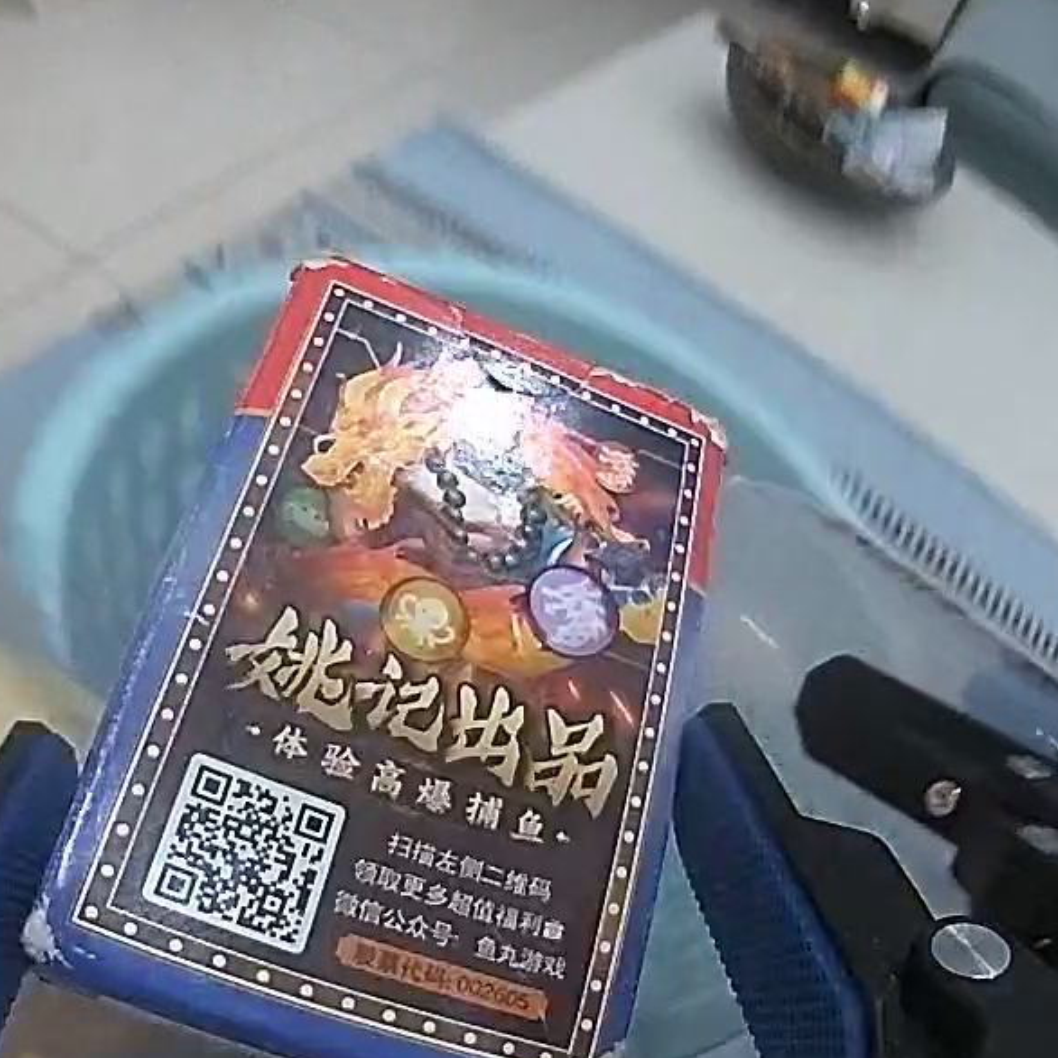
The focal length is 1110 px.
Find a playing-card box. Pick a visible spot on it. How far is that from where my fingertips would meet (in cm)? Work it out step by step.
Where the fingertips would meet: at (376, 746), depth ≈ 13.1 cm
Playing-card box: at (408, 686), depth ≈ 10.6 cm
Forward = object depth - fingertip depth = 10.6 - 13.1 = -2.5 cm
Right of the fingertips ≈ 0.3 cm
Down from the fingertips ≈ -1.2 cm
Distance = sqrt(forward^2 + right^2 + down^2) = sqrt((-2.5)^2 + 0.3^2 + (-1.2)^2) = 2.8 cm
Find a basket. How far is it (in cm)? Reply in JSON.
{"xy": [125, 473], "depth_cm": 31.6}
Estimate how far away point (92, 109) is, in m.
1.522
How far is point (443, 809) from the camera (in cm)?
10.1
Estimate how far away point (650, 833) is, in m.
0.105
